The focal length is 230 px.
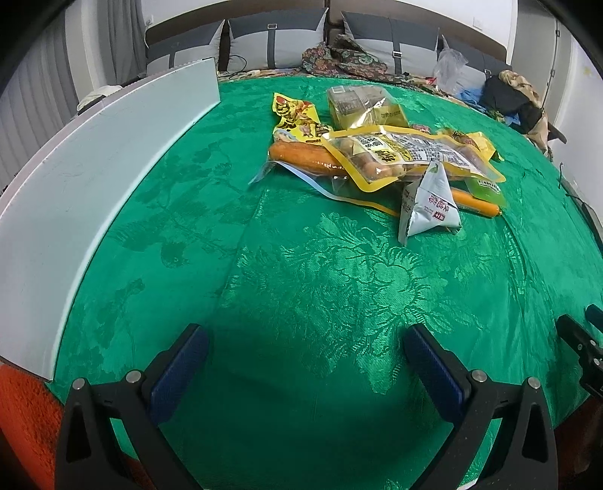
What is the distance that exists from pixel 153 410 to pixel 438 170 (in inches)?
7.58

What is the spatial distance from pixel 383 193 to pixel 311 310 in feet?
0.387

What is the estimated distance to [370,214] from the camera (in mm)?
173

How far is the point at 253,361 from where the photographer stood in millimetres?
113

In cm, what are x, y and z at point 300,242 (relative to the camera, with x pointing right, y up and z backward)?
(-0.2, 1.1, -15.8)

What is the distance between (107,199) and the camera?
0.543 feet

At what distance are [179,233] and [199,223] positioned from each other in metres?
0.018

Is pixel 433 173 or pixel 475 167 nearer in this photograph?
pixel 433 173

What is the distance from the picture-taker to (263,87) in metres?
0.420

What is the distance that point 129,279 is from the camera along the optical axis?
0.458ft

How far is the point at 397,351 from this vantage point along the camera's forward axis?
115mm

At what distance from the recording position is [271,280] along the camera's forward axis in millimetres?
141

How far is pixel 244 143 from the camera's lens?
9.56 inches

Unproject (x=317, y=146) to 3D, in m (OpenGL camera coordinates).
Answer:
(0.012, 0.098, -0.188)

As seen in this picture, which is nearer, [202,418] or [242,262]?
[202,418]

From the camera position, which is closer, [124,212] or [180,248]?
[180,248]

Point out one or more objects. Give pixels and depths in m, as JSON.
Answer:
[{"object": "snack packet", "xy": [414, 150], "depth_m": 0.153}]
